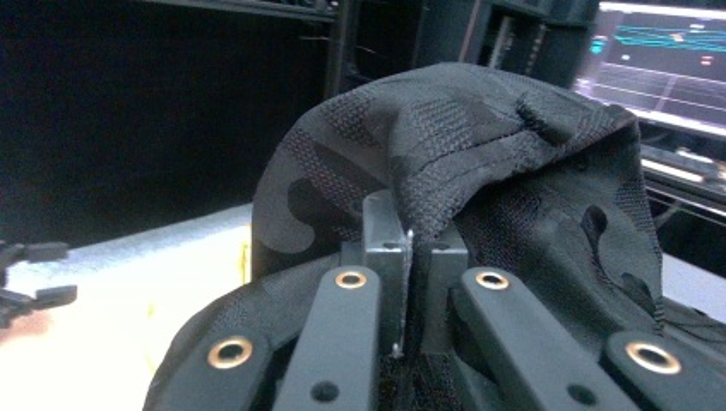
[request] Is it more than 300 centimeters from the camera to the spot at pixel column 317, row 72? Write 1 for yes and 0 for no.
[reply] 0
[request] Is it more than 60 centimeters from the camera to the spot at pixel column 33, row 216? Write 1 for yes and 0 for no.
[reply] 1
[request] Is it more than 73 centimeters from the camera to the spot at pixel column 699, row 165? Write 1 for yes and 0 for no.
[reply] 1
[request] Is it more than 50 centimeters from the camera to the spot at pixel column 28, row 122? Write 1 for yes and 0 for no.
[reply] 1
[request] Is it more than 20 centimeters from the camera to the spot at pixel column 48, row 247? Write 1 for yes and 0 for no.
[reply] 1
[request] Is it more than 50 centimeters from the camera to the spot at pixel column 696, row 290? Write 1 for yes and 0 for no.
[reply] 1
